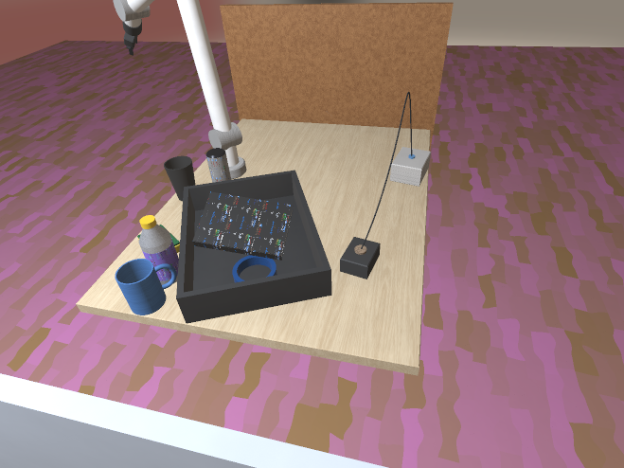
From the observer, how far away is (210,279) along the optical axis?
0.880 metres

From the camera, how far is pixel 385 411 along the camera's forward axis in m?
1.323

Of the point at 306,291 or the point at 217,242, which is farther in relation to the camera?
the point at 217,242

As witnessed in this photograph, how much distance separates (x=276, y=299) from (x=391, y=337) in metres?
0.238

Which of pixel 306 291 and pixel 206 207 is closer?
pixel 306 291

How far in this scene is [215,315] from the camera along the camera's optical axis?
0.794 metres

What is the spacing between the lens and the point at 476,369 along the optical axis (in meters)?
1.427

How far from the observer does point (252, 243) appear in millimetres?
878

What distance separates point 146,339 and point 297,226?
0.969 meters

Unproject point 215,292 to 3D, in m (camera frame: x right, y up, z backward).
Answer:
(-0.184, -0.111, -0.754)

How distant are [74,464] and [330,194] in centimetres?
85.4

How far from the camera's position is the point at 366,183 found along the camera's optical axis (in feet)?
3.792

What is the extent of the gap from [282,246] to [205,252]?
205mm

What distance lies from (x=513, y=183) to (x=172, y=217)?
202.0cm

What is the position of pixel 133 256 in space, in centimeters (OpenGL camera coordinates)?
(-43.3, -5.4, -95.6)

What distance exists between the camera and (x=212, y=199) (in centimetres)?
93.4

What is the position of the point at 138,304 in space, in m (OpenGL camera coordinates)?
(-0.347, -0.141, -0.790)

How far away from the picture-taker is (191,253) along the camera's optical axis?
91.7cm

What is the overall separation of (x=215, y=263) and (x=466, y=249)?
1388mm

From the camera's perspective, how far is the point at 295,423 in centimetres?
130.5
